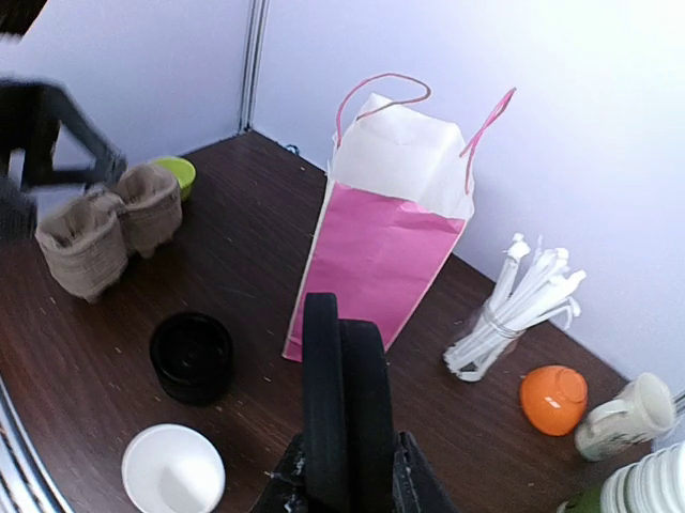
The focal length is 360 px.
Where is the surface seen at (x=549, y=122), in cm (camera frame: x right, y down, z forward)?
(30.8, -20.0, 47.0)

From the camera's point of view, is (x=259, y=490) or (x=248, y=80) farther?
(x=248, y=80)

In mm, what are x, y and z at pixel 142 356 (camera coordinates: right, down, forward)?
(-251, 126, 385)

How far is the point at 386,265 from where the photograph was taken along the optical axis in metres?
0.31

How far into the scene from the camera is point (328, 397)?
0.257 ft

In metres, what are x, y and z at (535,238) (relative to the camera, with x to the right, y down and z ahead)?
(0.323, -0.025, 0.568)

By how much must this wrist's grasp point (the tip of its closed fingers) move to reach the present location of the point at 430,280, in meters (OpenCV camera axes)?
(0.071, -0.031, 0.221)

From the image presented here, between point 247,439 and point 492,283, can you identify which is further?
point 492,283

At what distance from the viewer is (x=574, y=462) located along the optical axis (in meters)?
0.41

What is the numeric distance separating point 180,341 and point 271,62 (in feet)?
2.12

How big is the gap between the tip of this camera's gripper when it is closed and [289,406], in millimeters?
336

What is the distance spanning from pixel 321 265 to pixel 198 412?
229mm

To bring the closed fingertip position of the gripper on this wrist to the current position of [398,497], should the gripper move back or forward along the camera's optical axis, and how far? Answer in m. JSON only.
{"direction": "back", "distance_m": 0.025}

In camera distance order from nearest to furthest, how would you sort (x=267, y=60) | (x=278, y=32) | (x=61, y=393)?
(x=61, y=393)
(x=278, y=32)
(x=267, y=60)

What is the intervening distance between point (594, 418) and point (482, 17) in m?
0.60

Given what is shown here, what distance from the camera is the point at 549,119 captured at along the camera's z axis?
0.47 metres

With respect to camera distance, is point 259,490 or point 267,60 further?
point 267,60

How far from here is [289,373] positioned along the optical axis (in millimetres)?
428

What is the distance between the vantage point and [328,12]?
59.2 centimetres

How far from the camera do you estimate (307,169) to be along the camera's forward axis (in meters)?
0.76

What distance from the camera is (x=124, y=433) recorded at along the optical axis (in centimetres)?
31.3

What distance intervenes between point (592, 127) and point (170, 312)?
0.66 metres

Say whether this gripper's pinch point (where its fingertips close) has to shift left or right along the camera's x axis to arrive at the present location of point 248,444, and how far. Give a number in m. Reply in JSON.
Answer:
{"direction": "left", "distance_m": 0.110}

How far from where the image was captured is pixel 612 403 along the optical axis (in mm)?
352

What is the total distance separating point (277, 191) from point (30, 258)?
1.528ft

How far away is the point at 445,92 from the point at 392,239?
1.276ft

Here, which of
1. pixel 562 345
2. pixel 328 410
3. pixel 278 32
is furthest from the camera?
pixel 278 32
